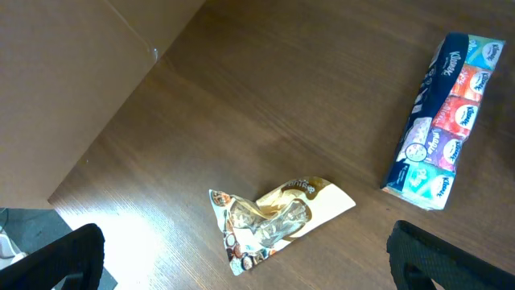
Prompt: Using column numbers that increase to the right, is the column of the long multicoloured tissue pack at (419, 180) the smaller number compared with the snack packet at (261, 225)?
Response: No.

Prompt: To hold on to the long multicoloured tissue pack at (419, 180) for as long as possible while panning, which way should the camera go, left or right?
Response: Right.

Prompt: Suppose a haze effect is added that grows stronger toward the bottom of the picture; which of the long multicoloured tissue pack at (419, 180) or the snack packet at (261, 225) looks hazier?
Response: The snack packet.

